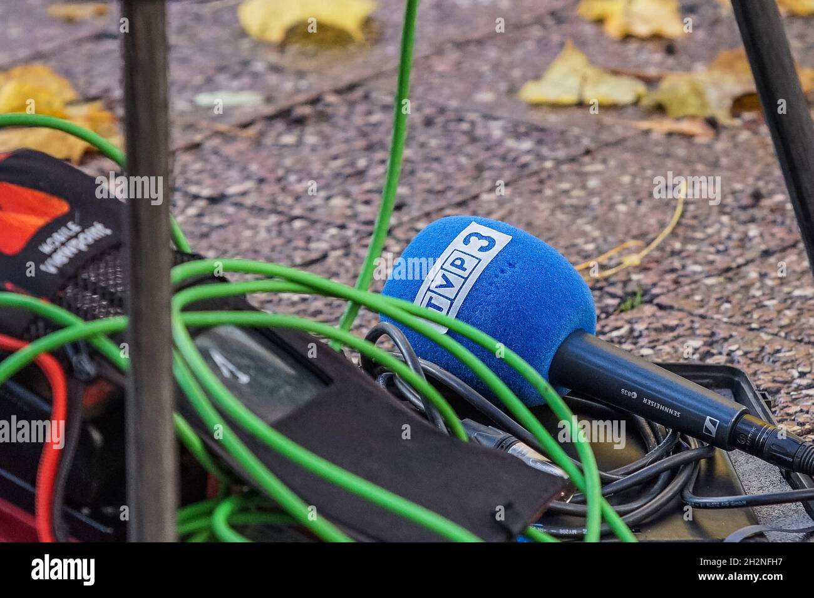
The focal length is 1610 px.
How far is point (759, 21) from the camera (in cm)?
74.6
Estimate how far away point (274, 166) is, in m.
1.265
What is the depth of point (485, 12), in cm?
165.0
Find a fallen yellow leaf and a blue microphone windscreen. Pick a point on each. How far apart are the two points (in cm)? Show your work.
Fallen yellow leaf: at (580, 84), depth ~ 138.2 cm
Blue microphone windscreen: at (493, 295), depth ~ 79.4 cm
Offset across the image ~ 21.2 cm
Depth offset = 138.2 - 79.4 = 58.8 cm
Straight-line distance = sqrt(offset across the image**2 + depth offset**2) = sqrt(21.2**2 + 58.8**2) = 62.5 cm
